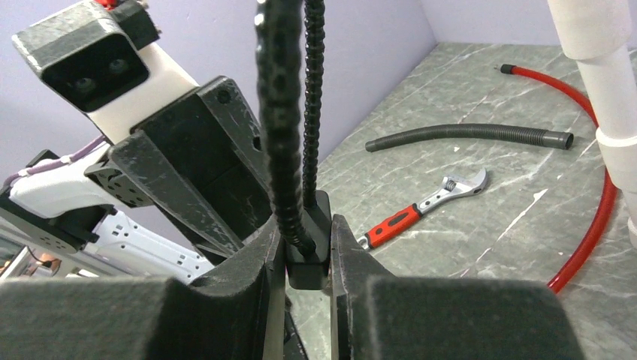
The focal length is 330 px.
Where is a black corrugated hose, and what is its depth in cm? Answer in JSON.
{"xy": [516, 134], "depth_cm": 51.4}
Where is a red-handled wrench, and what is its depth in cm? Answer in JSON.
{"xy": [458, 187], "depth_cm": 52.8}
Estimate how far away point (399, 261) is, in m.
0.530
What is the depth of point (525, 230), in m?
0.433
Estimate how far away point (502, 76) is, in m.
0.643
